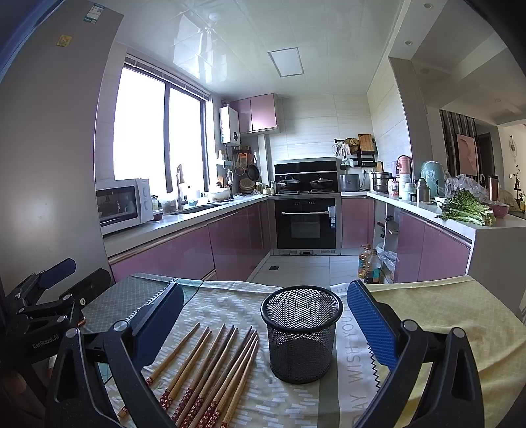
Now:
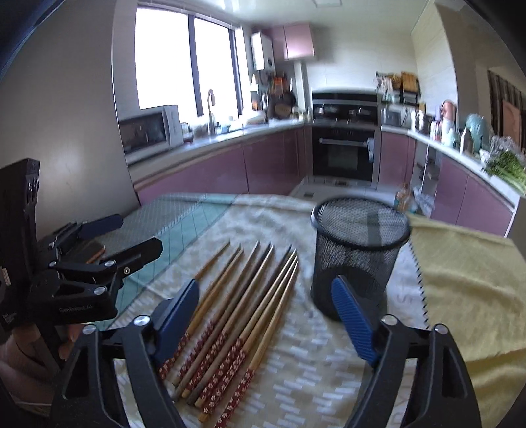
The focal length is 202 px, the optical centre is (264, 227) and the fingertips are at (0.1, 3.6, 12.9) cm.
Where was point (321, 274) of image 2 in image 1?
[273, 349]
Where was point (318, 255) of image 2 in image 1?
[270, 337]
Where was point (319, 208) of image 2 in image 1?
[267, 301]
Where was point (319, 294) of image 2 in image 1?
[276, 365]
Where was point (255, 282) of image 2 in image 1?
[222, 358]
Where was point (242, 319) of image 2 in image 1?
[214, 387]
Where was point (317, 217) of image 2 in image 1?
[265, 309]
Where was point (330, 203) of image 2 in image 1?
[277, 294]
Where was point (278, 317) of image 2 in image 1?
[243, 383]
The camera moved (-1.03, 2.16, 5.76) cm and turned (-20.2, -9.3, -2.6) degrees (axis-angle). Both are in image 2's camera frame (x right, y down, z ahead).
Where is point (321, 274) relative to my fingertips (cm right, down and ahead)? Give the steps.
In image 1: (273, 349)
Lens distortion: too large to triangulate
Estimated depth ≈ 17.5 cm
Right of the camera ≈ 5.2 cm
Down from the camera ≈ 4.2 cm
Offset = (right, down, depth) − fingertips = (5.2, 4.2, 17.5) − (0.1, 3.6, 12.9) = (5.1, 0.6, 4.6) cm
Between the fingers? no
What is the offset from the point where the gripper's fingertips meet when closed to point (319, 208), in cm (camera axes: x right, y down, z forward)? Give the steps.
In image 1: (267, 301)
Lens distortion: too large to triangulate
Estimated depth ≈ 17.6 cm
Right of the camera = (x − centre x) × depth / focal length = (319 − 264) × 17.6 / 202 = 4.8 cm
Down from the camera = (y − centre y) × depth / focal length = (208 − 227) × 17.6 / 202 = -1.7 cm
Offset = (right, down, depth) − fingertips = (4.8, -1.7, 17.6) − (0.1, 3.6, 12.9) = (4.7, -5.3, 4.7) cm
Between the fingers? no
